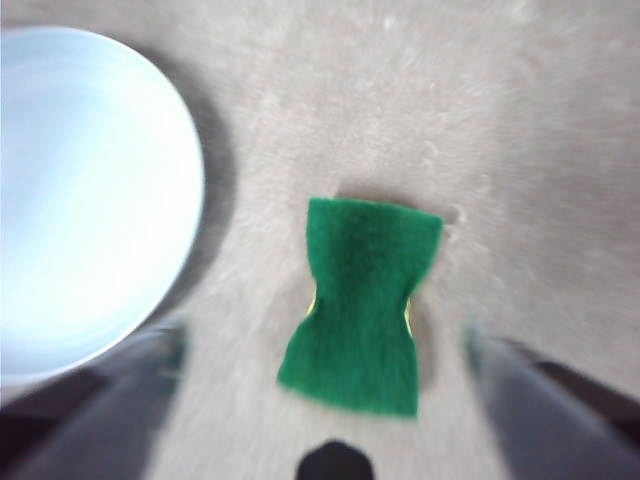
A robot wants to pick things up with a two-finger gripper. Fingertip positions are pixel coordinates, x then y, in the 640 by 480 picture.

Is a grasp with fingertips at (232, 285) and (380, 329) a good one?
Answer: No

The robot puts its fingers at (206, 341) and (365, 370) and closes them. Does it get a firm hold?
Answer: No

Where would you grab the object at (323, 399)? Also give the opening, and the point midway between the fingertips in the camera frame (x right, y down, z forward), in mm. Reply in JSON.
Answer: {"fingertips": [[293, 293], [432, 316]], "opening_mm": 75, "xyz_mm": [18, 35, 241]}

